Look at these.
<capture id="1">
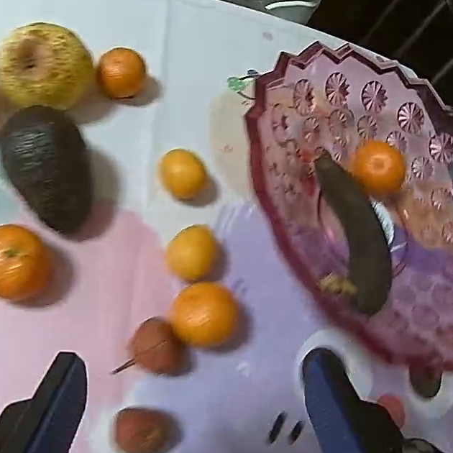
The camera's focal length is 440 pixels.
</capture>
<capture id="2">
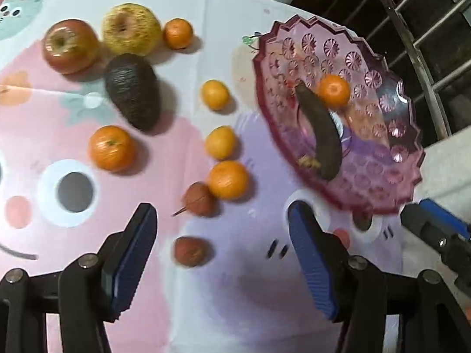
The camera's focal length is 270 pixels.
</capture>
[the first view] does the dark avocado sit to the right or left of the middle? Left.
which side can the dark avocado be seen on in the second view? Left.
